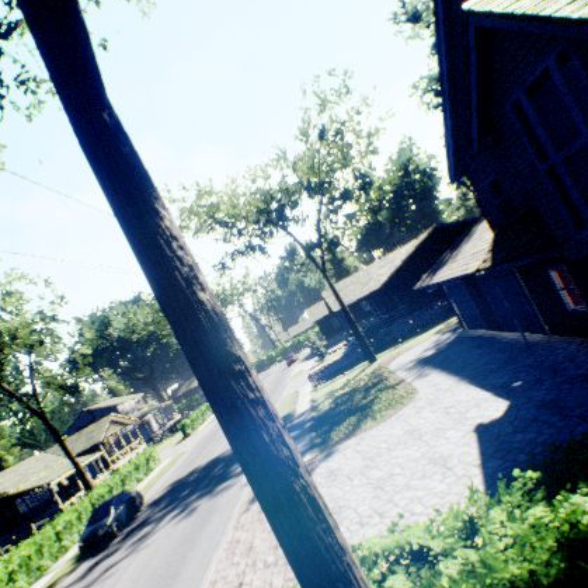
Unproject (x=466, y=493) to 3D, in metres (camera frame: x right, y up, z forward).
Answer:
(3.67, -4.27, 9.18)

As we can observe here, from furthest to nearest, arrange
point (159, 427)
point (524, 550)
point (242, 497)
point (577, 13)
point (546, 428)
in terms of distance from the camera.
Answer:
point (159, 427), point (242, 497), point (546, 428), point (577, 13), point (524, 550)

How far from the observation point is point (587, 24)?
24.4 ft

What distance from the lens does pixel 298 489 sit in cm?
359

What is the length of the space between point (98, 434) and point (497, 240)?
49.3m

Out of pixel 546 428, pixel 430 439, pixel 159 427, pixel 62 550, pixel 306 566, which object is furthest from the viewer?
pixel 159 427

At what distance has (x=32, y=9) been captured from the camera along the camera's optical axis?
4812 millimetres

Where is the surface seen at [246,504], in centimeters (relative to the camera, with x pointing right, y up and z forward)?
(-177, -782, 1565)

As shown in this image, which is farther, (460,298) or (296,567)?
(460,298)

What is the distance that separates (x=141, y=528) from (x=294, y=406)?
13.5 meters

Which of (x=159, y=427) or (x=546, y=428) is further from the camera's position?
(x=159, y=427)

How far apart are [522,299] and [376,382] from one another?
9.47m

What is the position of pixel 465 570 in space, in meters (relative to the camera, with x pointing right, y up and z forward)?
(1.53, -2.47, 3.76)

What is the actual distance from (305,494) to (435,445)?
32.8 feet

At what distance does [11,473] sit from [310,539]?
54.8m

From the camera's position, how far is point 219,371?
146 inches

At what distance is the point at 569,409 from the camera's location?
10617mm

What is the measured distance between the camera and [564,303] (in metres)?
15.0

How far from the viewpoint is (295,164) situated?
117ft

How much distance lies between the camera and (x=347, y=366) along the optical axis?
36.9 metres

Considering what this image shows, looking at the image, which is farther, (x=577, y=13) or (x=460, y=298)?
(x=460, y=298)

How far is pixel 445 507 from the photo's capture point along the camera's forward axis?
9042mm

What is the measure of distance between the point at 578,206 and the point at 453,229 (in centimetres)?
2982
